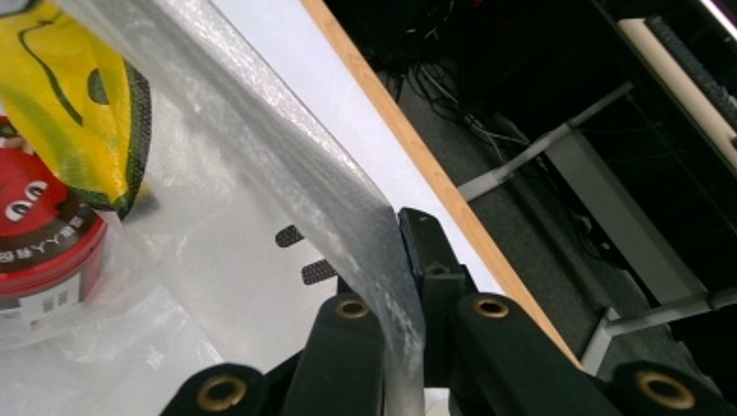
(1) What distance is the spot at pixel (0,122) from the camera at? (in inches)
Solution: ~5.7 in
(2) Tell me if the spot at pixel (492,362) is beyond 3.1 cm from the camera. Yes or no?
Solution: yes
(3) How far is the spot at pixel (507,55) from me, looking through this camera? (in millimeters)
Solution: ~1543 mm
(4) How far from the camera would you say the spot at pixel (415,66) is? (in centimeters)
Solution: ~180.4 cm
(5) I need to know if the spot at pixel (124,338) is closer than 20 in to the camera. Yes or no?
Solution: yes
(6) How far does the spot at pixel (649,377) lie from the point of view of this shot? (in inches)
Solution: ~2.1 in
